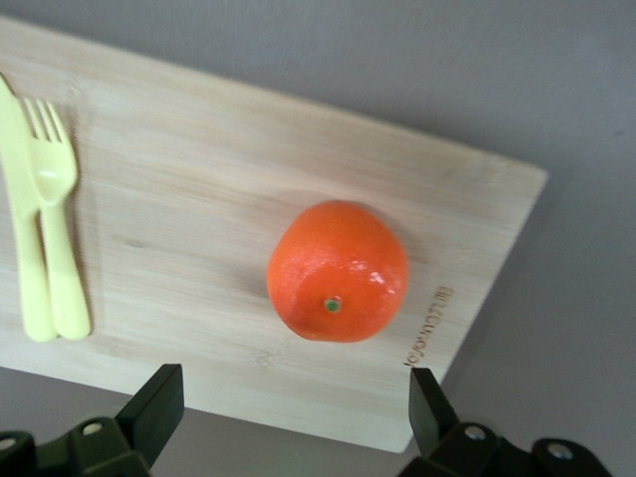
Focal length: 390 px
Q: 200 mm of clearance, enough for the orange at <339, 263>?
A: yes
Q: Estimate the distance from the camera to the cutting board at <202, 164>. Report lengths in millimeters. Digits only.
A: 217
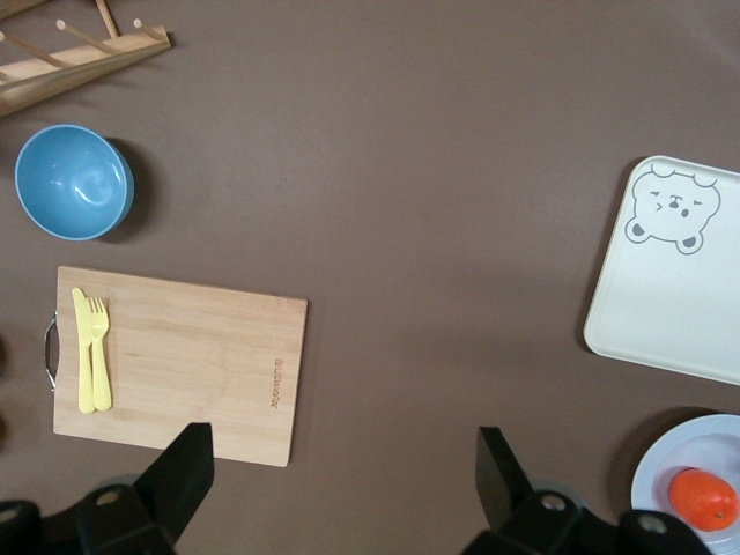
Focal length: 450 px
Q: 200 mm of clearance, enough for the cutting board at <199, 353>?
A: no
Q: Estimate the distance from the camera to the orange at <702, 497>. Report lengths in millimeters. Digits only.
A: 579
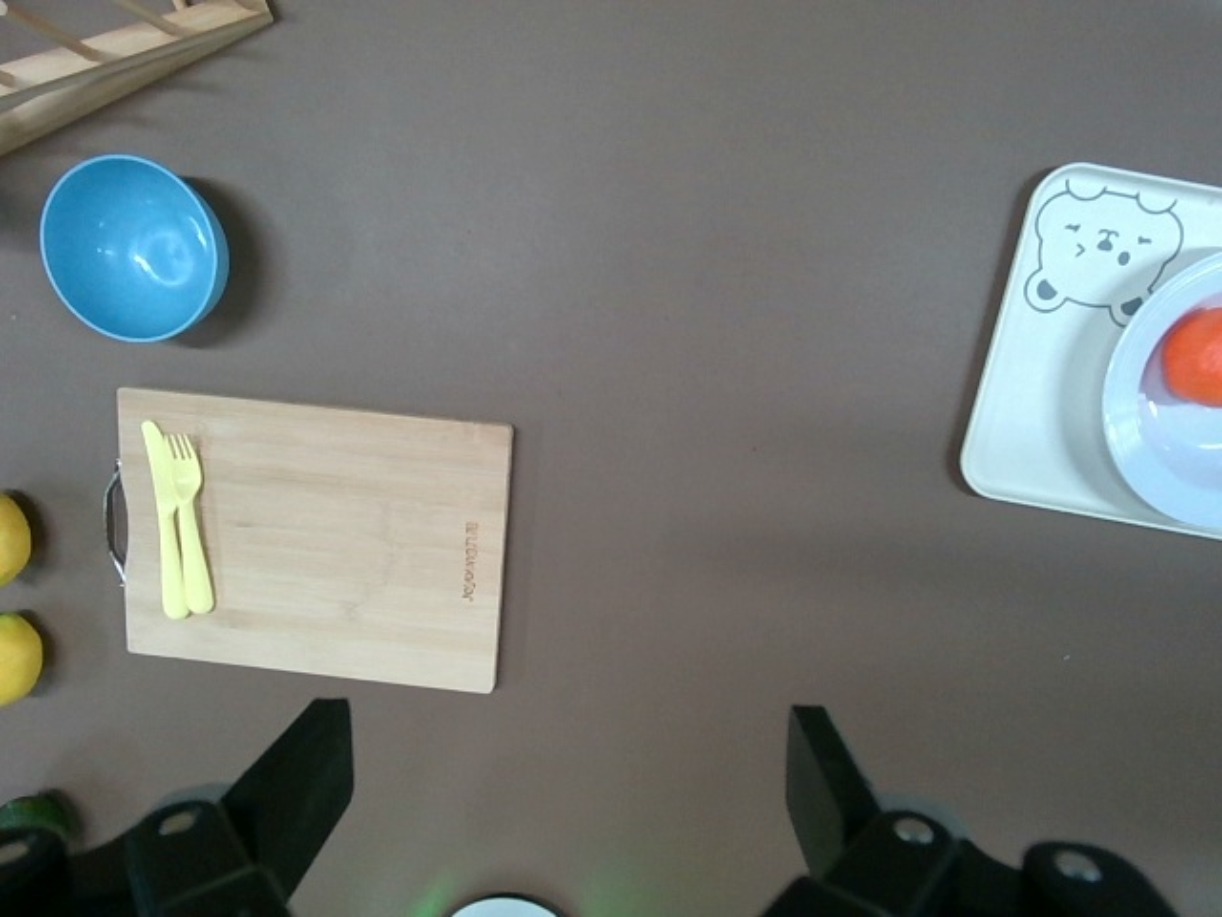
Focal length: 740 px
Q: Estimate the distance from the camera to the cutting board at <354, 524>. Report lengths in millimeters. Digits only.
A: 623
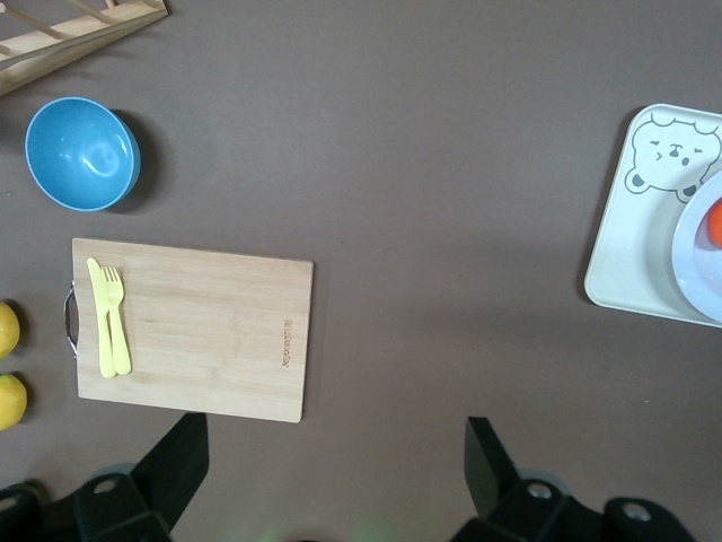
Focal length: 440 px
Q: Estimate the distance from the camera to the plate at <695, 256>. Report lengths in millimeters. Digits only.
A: 583
